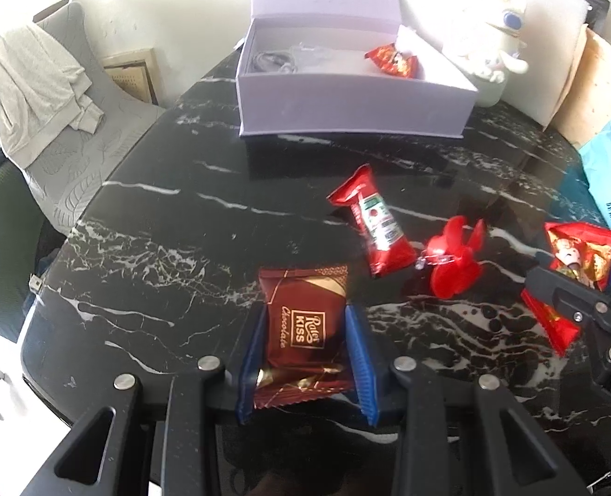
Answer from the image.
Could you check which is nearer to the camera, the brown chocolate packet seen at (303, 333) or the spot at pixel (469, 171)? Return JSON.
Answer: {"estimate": "brown chocolate packet seen at (303, 333)"}
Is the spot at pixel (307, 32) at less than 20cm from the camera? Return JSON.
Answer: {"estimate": false}
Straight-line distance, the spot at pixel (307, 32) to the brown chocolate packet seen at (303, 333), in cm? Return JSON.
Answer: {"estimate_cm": 40.5}
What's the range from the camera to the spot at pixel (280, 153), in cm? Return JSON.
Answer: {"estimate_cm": 22.7}
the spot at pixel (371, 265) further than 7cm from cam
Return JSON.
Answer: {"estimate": true}
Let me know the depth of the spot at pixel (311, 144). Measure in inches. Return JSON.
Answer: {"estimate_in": 9.2}
